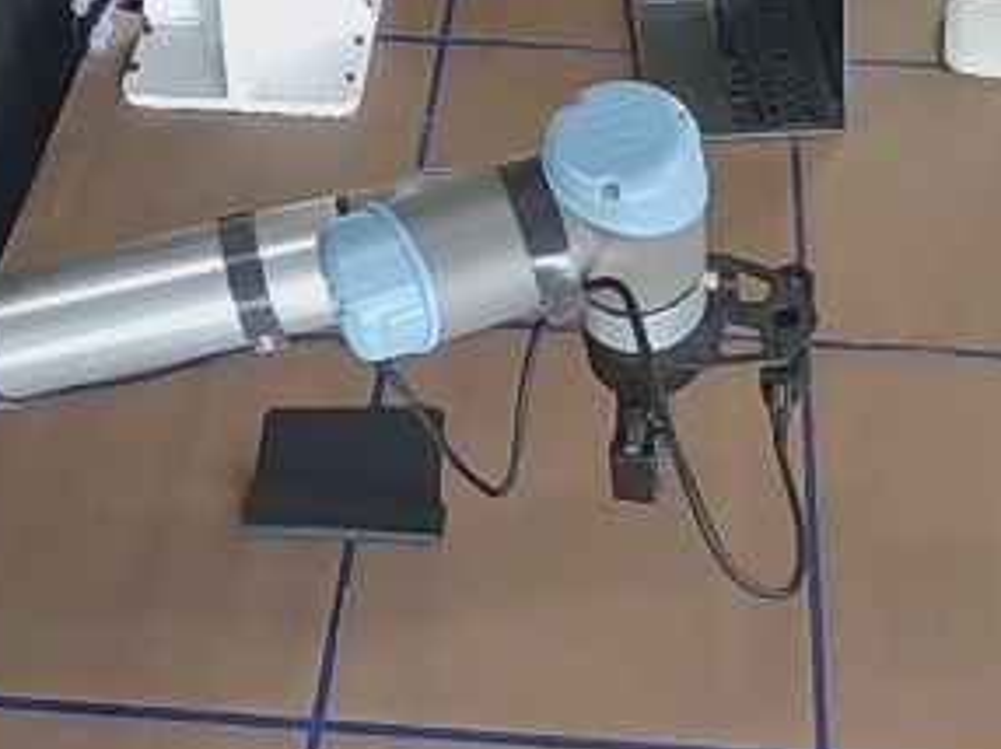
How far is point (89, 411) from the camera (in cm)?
119.0
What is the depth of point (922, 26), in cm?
150.0
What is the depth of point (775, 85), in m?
1.431
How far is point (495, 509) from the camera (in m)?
1.134
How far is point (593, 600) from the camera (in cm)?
108.5
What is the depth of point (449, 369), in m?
1.224
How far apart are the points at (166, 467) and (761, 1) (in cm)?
86.2
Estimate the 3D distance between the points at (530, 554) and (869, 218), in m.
0.514
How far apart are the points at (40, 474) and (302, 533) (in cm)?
24.8
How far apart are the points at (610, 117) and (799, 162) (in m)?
0.802
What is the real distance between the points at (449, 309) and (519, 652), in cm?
50.5
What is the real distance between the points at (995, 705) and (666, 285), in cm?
56.3
